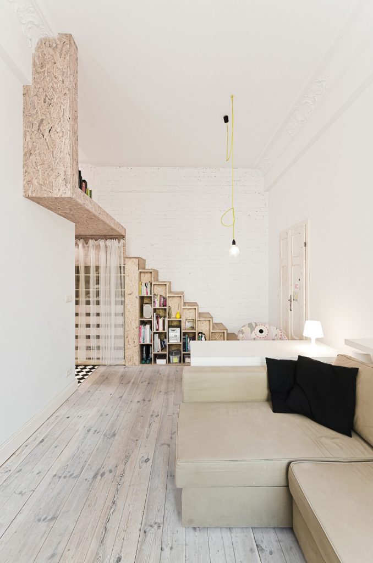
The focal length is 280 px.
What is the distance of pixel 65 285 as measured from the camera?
3.29 m

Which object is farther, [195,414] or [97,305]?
[97,305]

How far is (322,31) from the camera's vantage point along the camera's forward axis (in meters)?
2.23

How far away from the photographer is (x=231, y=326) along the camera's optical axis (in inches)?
198

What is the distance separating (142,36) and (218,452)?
306cm

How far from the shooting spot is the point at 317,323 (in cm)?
256

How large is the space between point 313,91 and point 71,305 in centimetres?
357

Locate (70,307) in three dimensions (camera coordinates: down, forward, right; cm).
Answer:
(32, 342, -142)

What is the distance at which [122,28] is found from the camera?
87.4 inches

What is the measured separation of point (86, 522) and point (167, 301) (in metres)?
3.11

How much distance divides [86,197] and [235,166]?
3.09 meters

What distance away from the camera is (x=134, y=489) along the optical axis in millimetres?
1814

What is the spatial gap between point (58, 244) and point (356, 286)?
2970 mm

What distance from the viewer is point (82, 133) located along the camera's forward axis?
12.6ft

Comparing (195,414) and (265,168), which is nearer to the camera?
(195,414)

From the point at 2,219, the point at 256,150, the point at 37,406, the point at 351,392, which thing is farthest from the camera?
the point at 256,150

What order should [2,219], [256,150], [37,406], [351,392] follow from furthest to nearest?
[256,150] → [37,406] → [2,219] → [351,392]

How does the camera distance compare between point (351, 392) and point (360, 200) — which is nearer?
point (351, 392)

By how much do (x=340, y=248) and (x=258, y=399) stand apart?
1563mm

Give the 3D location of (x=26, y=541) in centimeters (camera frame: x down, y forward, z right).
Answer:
(135, 145, -83)

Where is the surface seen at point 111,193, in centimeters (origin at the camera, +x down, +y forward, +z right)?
(-156, 496, -132)

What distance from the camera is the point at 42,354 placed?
2725mm

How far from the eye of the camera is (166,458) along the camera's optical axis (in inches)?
84.0
